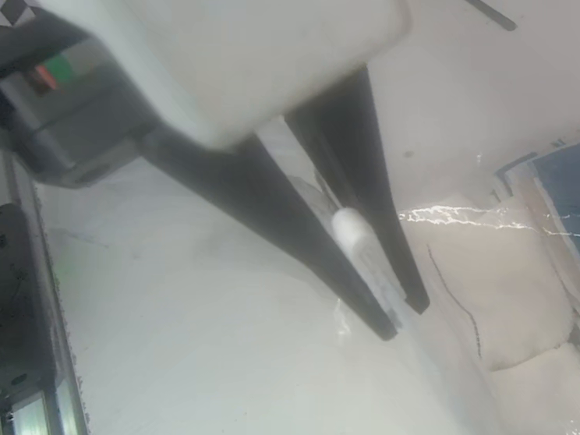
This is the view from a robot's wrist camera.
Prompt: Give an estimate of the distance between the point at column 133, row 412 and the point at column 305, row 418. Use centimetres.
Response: 12.7cm

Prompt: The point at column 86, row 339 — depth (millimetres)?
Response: 493mm

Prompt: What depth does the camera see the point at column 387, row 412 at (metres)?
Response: 0.390m

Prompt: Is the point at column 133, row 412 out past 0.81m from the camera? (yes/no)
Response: no

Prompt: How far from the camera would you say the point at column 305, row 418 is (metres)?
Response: 0.406m

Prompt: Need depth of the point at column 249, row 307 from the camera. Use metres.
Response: 0.469m

